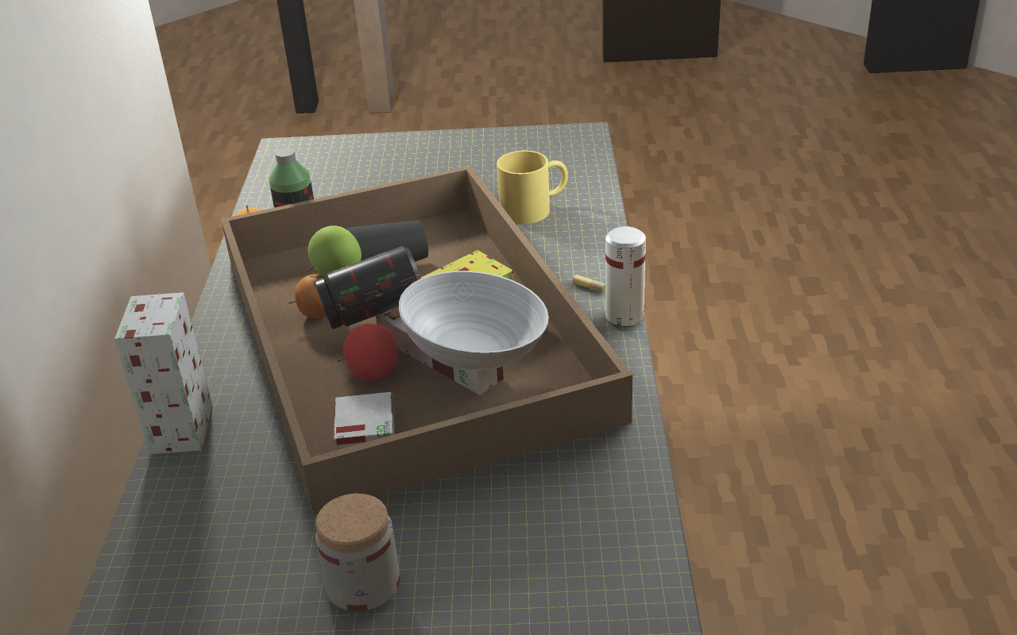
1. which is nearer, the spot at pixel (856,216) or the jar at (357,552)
In the comparison between the spot at pixel (856,216) and the jar at (357,552), the closer to the camera is the jar at (357,552).
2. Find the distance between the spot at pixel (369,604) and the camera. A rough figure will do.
Measured from the camera, the spot at pixel (369,604) is 4 ft away.
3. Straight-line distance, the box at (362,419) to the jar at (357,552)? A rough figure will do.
In the real scene, the box at (362,419) and the jar at (357,552) are separated by 1 ft, point to point.
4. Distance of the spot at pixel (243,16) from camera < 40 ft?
yes
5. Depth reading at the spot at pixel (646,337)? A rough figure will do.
The distance between the camera and the spot at pixel (646,337) comes out to 5 ft.
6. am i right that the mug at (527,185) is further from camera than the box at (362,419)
yes
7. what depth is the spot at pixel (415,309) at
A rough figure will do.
Looking through the camera, the spot at pixel (415,309) is about 5 ft away.
